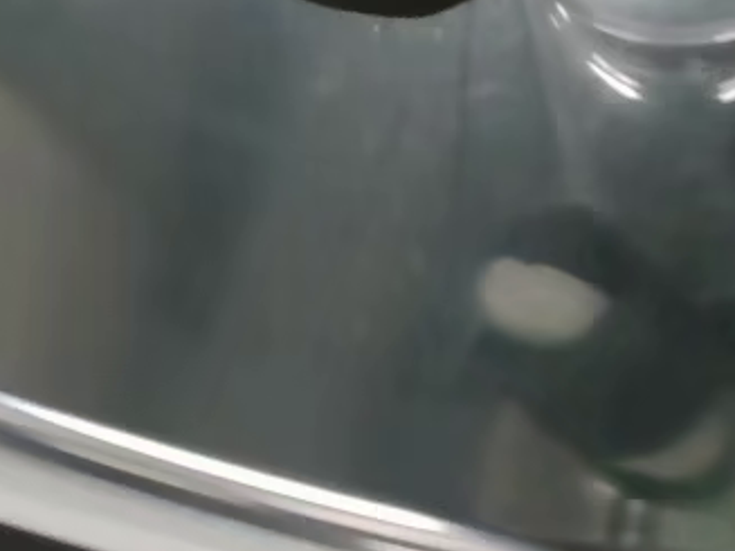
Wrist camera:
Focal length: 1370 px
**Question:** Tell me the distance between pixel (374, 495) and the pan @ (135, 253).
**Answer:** I'd say 5 centimetres.

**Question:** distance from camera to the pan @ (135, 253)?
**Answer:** About 18 centimetres.

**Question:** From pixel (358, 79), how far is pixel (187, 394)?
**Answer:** ~5 centimetres

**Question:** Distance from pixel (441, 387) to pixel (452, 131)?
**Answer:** Estimated: 3 centimetres.

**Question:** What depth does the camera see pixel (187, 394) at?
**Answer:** It's roughly 18 centimetres from the lens.

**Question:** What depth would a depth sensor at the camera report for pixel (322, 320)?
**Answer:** About 17 centimetres from the camera.

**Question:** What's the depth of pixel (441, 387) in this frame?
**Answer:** Pixel (441, 387) sits about 17 centimetres away.

